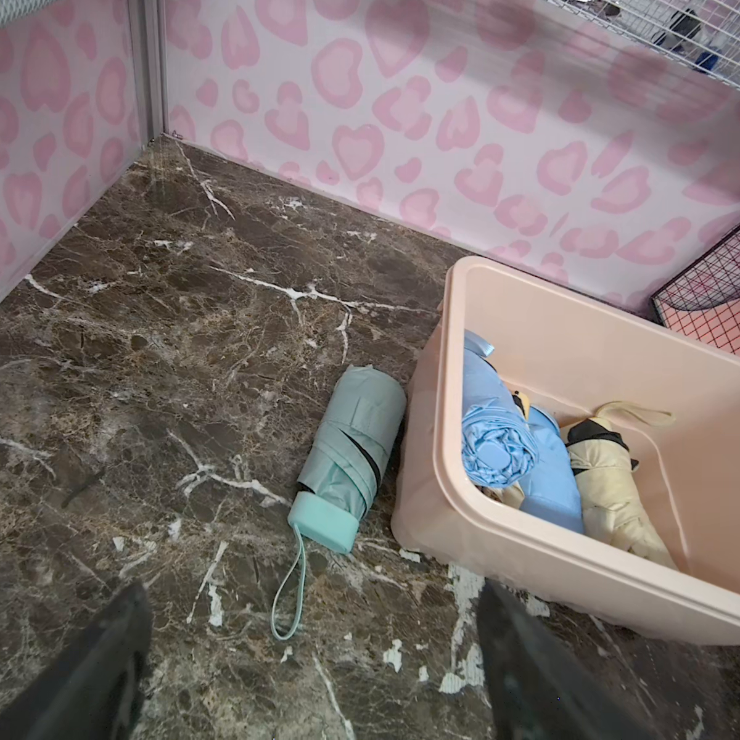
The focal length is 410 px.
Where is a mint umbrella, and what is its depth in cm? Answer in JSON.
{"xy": [348, 449], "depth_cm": 34.5}
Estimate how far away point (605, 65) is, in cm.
45.1
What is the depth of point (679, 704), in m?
0.332
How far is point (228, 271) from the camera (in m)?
0.478
